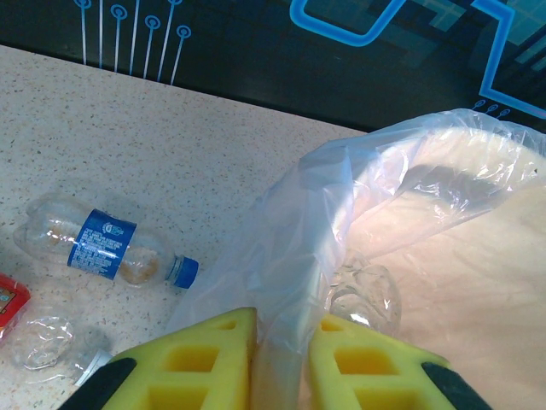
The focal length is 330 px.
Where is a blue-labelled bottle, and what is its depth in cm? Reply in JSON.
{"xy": [102, 246], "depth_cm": 29.1}
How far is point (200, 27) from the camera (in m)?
0.40
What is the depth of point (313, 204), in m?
0.10
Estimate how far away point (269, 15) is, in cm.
40.1
